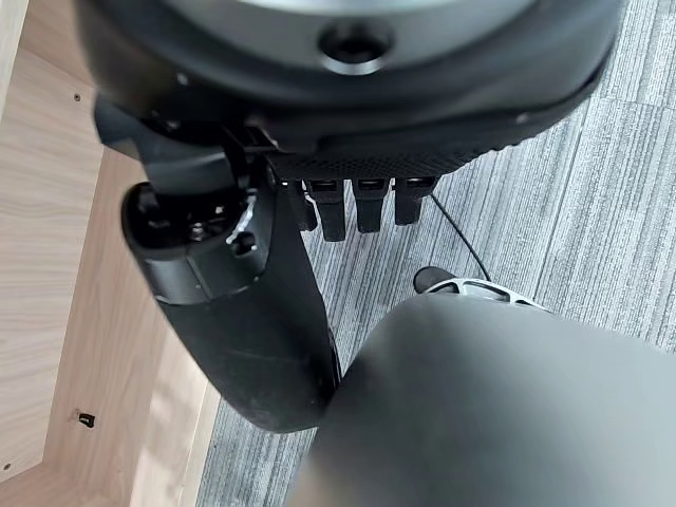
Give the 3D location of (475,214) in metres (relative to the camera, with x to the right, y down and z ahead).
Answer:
(0.239, -0.085, 0.548)

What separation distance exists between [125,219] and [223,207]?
1.9 centimetres

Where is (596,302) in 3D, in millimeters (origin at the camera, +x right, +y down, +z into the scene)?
(430, 63, 527)

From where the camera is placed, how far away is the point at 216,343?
0.245 feet

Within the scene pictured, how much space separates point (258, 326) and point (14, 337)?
66.1cm

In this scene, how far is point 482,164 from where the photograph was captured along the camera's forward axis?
54.6 cm

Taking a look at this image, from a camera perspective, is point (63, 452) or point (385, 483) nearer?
point (385, 483)

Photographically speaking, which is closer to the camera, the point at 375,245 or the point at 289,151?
the point at 289,151

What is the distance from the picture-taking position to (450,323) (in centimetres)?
8.3

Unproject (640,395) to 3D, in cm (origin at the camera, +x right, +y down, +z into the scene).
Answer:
(6.1, 2.6, 6.3)

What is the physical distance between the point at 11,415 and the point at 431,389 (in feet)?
2.466

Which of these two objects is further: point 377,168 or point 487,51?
point 377,168

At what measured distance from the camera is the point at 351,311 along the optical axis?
57.9 centimetres

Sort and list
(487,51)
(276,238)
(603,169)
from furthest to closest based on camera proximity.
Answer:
(603,169)
(276,238)
(487,51)

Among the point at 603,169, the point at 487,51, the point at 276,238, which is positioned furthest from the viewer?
the point at 603,169

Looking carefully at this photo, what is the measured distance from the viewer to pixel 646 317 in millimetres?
517

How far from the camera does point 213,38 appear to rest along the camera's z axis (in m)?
0.044

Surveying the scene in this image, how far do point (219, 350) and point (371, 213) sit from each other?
9.5 centimetres

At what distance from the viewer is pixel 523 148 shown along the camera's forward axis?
1.766 feet

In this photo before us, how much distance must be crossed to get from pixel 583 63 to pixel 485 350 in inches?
2.21

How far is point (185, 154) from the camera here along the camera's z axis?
0.194ft

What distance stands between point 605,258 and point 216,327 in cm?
65.3

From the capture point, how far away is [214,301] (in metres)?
0.068
